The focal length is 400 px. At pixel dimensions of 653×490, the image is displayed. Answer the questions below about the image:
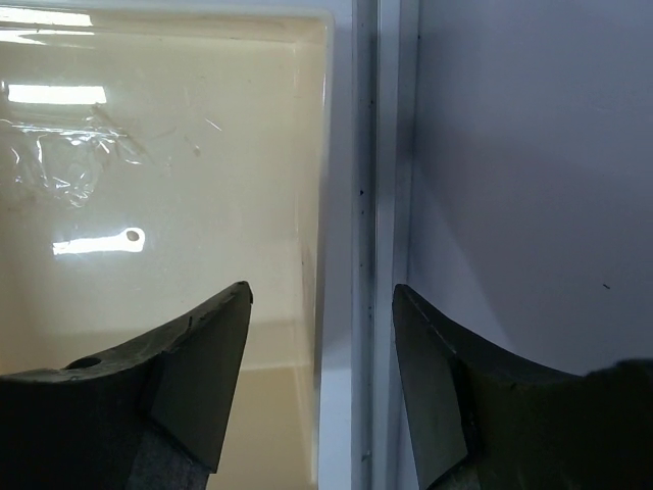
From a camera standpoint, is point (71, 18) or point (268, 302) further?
point (268, 302)

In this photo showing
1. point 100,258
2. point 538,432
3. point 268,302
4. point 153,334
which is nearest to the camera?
point 538,432

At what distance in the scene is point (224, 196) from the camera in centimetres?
17.7

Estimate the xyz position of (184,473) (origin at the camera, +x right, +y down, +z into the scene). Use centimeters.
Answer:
(-3.3, 5.0, 8.7)

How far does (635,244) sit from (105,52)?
0.180 m

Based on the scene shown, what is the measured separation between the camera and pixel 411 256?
0.221m

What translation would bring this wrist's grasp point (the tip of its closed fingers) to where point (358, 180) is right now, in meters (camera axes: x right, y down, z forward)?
(0.016, -0.048, 0.038)

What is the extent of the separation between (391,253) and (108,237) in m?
0.136

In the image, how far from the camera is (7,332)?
183 millimetres

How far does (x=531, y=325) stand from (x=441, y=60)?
11.1 cm

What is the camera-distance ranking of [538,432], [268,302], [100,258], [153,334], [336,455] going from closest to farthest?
[538,432], [153,334], [100,258], [268,302], [336,455]

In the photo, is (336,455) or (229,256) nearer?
(229,256)

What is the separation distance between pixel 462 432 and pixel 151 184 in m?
0.153

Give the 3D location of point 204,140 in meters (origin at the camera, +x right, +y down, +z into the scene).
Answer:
(-0.054, -0.042, 0.165)

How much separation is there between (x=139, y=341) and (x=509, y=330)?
121 mm

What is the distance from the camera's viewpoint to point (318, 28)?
0.152 metres

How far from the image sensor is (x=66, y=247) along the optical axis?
0.173m

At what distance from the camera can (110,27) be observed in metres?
0.145

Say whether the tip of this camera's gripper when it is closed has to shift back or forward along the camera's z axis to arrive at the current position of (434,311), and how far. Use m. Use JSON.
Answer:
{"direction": "back", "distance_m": 0.038}

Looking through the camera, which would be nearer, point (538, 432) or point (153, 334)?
point (538, 432)

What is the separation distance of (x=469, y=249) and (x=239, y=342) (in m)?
0.099

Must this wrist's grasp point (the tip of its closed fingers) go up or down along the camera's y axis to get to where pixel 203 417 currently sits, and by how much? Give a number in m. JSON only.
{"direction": "down", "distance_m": 0.025}

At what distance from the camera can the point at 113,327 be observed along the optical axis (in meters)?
0.192

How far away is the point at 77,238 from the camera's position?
0.567 ft

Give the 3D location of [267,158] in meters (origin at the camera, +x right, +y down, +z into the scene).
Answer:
(-0.029, -0.036, 0.173)

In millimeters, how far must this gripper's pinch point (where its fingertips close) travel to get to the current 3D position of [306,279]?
51

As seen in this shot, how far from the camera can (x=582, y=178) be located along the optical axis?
0.342 ft
